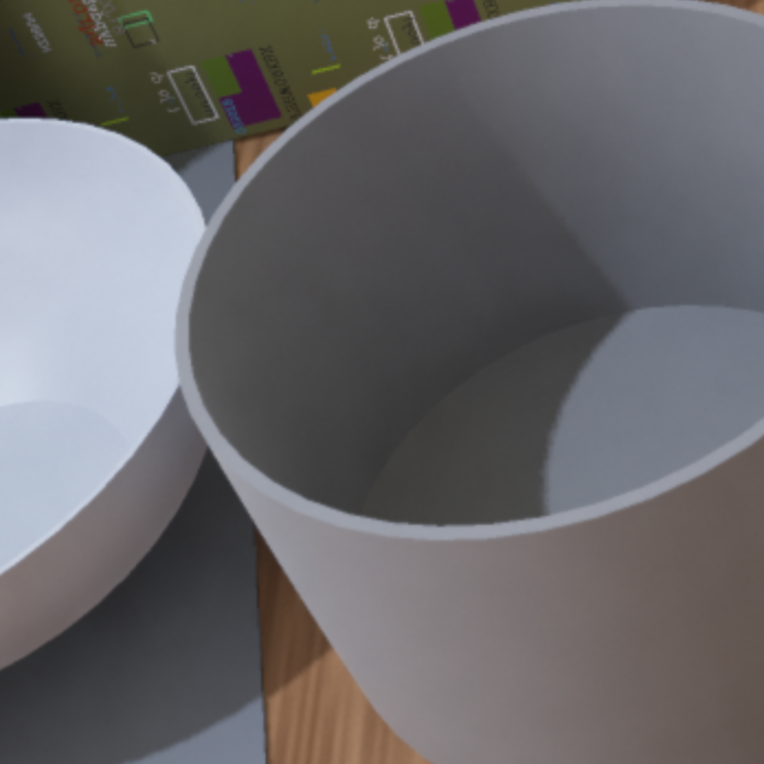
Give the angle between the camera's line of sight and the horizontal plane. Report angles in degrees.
About 43 deg
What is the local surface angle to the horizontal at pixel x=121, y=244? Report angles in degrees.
About 57 deg
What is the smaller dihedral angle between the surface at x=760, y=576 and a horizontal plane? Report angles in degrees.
About 89 deg
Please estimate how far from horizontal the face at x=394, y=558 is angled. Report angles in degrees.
About 90 deg
